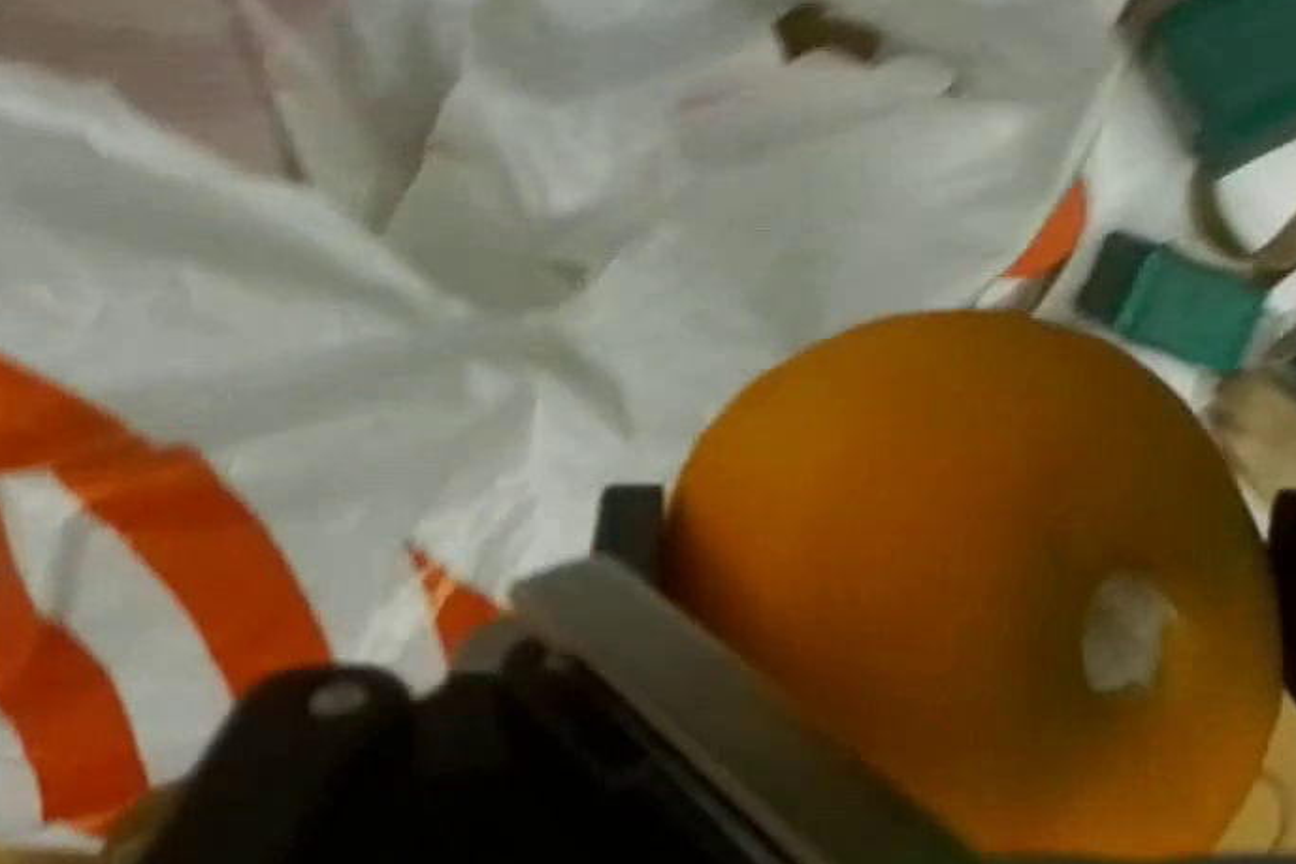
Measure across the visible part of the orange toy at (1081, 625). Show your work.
Actual span ~ 7.1 cm
Endpoints: (765, 376), (1261, 767)
Apparent span = sqrt((1261 - 765)**2 + (767 - 376)**2) = 632 px
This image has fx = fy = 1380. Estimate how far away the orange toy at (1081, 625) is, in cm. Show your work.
Depth = focal length * actual span / apparent span = 1380 * 7.1 / 632 = 15.5 cm
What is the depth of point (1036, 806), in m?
0.144
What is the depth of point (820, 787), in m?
0.092
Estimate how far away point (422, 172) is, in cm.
33.7
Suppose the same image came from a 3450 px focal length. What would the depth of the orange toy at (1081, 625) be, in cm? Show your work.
Depth = focal length * actual span / apparent span = 3450 * 7.1 / 632 = 38.8 cm
